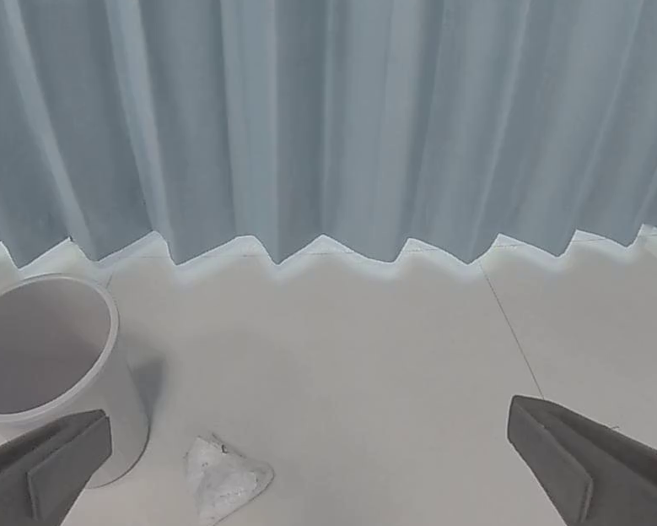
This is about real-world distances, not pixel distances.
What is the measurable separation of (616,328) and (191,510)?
749 mm

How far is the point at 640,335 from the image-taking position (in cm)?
70.3

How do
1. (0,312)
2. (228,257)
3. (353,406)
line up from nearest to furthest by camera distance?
(0,312)
(353,406)
(228,257)

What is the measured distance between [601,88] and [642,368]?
484 mm

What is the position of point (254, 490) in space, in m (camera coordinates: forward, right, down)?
(0.525, -0.091, 0.288)

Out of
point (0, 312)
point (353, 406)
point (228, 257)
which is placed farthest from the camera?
point (228, 257)

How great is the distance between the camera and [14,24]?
500 mm

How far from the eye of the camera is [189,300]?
0.80 meters

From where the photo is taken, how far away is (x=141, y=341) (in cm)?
73.2

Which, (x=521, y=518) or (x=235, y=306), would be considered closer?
(x=521, y=518)

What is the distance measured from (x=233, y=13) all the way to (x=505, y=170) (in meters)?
0.55

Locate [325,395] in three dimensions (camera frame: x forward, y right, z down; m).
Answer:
(0.663, -0.003, 0.202)

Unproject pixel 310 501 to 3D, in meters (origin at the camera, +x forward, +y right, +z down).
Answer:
(0.546, -0.021, 0.313)

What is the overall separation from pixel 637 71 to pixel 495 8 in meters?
0.29

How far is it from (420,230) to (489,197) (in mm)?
155

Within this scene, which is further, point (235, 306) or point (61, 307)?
point (235, 306)

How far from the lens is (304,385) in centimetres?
67.5

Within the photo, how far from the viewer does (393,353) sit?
2.352 feet

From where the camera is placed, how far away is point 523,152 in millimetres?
741

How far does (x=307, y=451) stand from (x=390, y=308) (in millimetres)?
297

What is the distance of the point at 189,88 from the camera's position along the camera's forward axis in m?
0.65

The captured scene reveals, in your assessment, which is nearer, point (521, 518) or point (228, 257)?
point (521, 518)

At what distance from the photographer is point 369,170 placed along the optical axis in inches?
29.97
